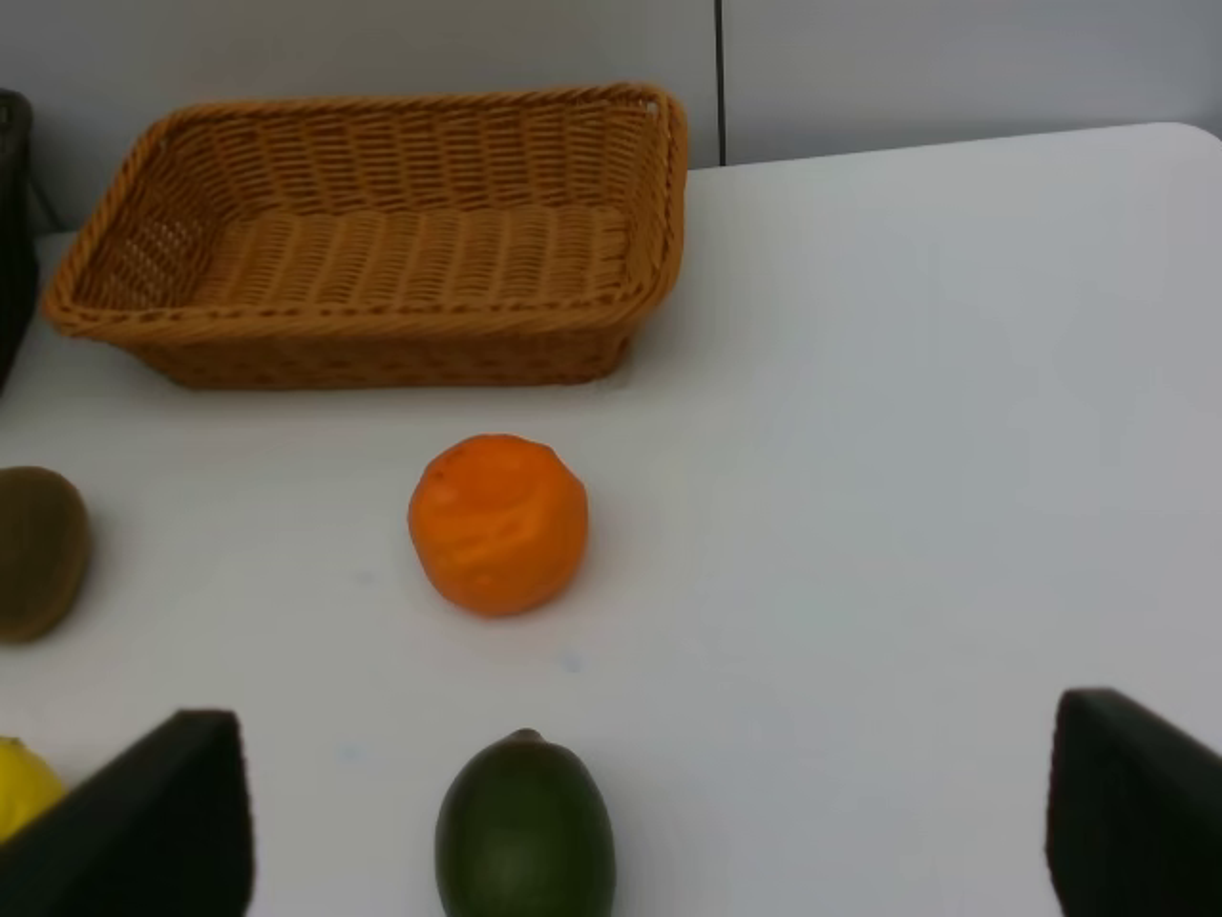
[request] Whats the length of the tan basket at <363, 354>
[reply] About 292 mm
